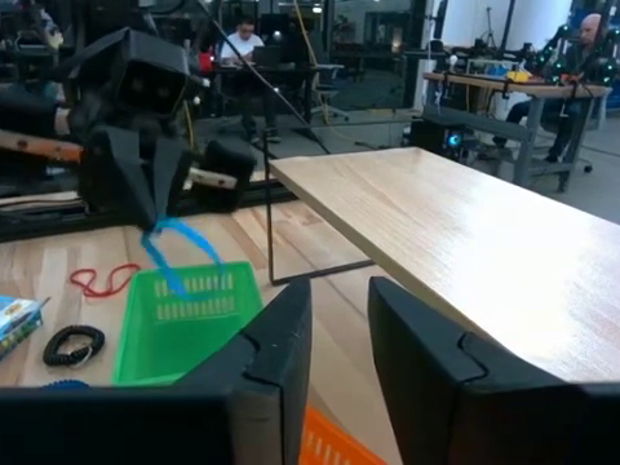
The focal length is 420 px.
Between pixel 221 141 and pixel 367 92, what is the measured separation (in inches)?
165.73

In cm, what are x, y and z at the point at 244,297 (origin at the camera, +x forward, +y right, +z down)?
(42.2, -6.5, 6.5)

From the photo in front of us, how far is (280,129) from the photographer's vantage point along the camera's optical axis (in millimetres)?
4088

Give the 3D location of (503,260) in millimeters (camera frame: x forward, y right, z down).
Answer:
(265, 122, 17)

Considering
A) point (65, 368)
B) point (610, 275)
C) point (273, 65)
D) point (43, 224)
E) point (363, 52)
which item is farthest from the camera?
point (363, 52)

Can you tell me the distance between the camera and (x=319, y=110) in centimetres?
407.0

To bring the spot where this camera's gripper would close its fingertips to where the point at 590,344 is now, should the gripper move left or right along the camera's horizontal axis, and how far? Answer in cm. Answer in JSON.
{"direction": "right", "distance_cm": 11.8}

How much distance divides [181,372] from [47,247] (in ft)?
1.067

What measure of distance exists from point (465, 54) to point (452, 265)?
353.3 centimetres

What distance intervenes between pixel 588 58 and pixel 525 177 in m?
0.917

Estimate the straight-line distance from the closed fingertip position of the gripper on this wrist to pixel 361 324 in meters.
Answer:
0.336

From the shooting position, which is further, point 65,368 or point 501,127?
point 501,127

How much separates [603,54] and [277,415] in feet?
12.462

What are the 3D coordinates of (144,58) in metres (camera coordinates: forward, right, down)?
(0.286, -0.113, -0.118)

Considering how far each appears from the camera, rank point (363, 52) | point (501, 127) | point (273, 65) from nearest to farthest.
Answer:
1. point (501, 127)
2. point (273, 65)
3. point (363, 52)

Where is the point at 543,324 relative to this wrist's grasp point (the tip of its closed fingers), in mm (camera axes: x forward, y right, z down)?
(95, 103, 27)

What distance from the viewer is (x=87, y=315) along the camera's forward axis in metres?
0.433

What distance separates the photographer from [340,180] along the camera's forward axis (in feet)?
1.309

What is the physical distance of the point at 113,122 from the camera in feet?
0.965

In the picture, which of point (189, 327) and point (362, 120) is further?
point (362, 120)

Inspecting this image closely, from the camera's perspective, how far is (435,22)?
3.881 metres

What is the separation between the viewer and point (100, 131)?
0.277m

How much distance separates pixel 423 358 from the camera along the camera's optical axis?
7.1 cm

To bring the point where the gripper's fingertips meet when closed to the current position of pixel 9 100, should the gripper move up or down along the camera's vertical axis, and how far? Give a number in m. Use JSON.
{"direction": "up", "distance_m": 0.098}

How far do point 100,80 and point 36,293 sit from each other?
0.890 ft

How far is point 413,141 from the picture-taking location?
3631 mm

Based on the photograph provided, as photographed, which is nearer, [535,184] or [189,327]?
[189,327]
